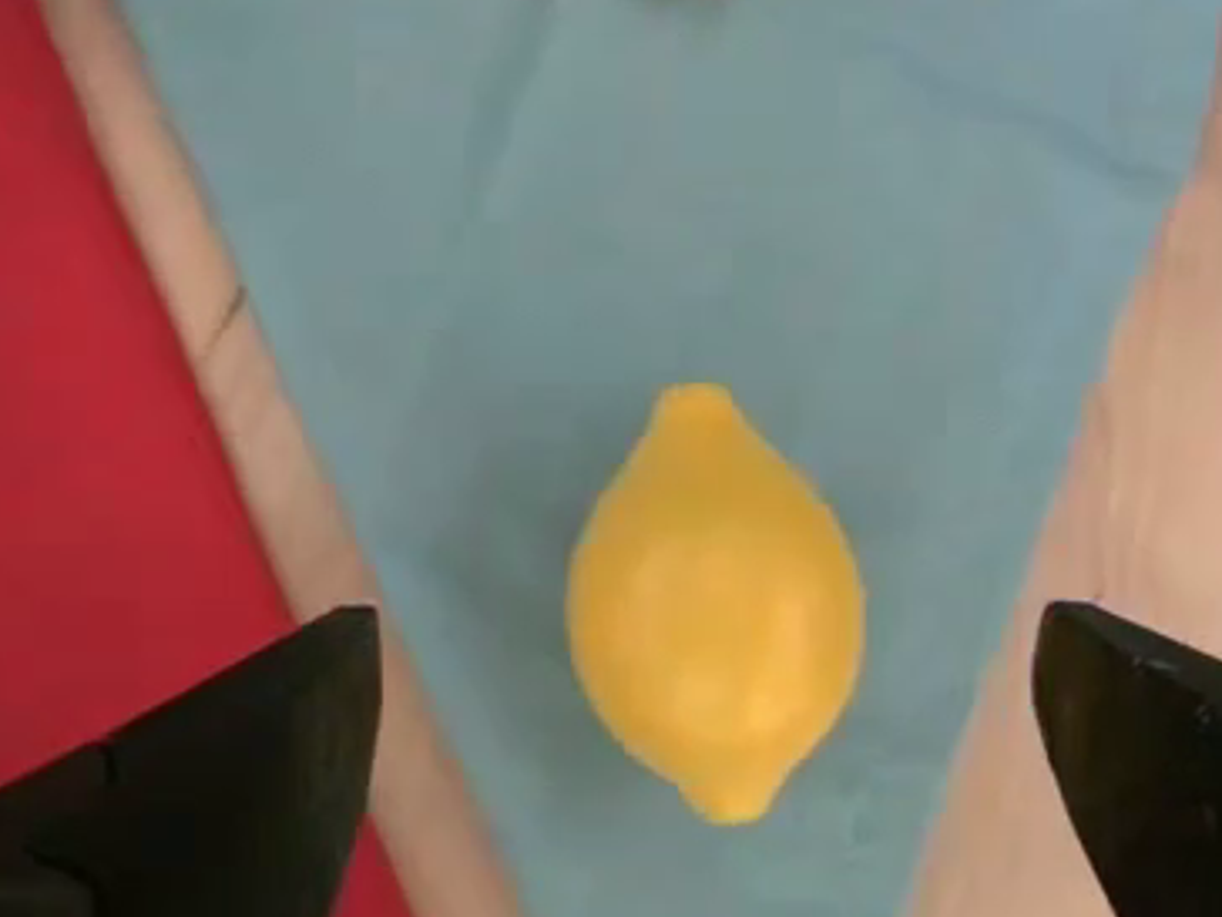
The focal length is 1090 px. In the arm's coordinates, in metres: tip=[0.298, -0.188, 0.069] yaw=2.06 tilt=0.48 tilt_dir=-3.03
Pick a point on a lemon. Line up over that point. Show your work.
Lemon: pixel (716, 602)
Spot straight below the gripper: (599, 628)
Offset right in the image: about 0.015 m
Offset up in the image: about 0.003 m
Image right, in the arm's axes = (cos(yaw), sin(yaw)) = (cos(2.06), sin(2.06)) = (-0.470, 0.883)
Image up, in the arm's axes = (-sin(yaw), cos(yaw)) = (-0.883, -0.470)
Move = offset right * image right + offset up * image up = 0.015 * (-0.470, 0.883) + 0.003 * (-0.883, -0.470) = (-0.010, 0.012) m
Goal = tip + move = (0.298, -0.188) + (-0.010, 0.012) = (0.288, -0.176) m
Distance to move = sqrt((-0.010)^2 + 0.012^2) = 0.016 m
Lined up before moving (within 0.02 m)? 0.016 < 0.02, so yes
